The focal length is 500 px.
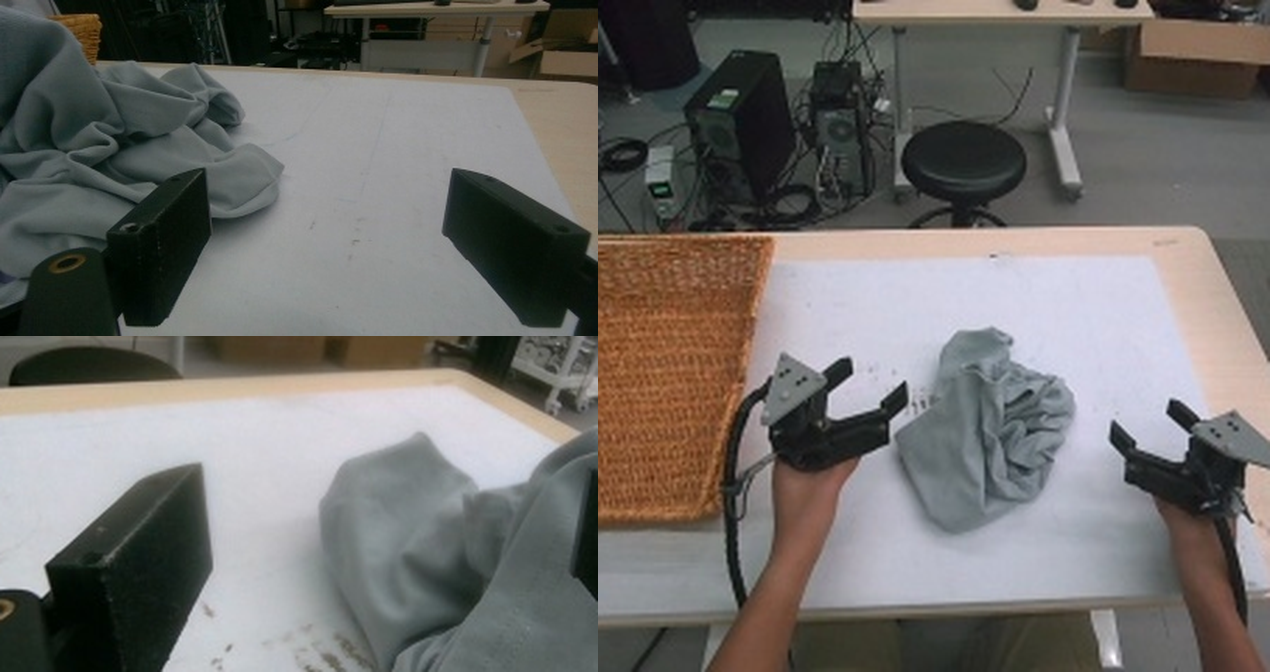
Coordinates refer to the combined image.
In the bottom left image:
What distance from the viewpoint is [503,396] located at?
2.008 feet

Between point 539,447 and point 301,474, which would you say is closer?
point 301,474

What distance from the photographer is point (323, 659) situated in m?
0.219

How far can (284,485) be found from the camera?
32.8cm

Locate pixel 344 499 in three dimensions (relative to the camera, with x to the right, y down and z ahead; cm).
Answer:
(2.3, -0.2, 24.4)

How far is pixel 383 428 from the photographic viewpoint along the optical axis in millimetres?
430

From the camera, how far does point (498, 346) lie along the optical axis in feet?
4.226

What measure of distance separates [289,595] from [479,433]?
296 millimetres

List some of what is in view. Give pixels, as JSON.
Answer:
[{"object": "garment", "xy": [495, 581]}]

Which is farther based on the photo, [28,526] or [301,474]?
[301,474]

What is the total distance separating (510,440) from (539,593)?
334 millimetres

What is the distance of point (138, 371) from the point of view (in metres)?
1.020

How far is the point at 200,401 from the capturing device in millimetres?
418

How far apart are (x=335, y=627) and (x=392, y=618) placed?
33 mm

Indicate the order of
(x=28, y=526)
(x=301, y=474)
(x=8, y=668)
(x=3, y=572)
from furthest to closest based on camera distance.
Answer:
(x=301, y=474) → (x=28, y=526) → (x=3, y=572) → (x=8, y=668)

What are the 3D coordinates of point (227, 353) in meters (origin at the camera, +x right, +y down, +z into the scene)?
(-0.318, -0.689, 2.259)

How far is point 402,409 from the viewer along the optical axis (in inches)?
18.48

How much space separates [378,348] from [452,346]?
707 mm
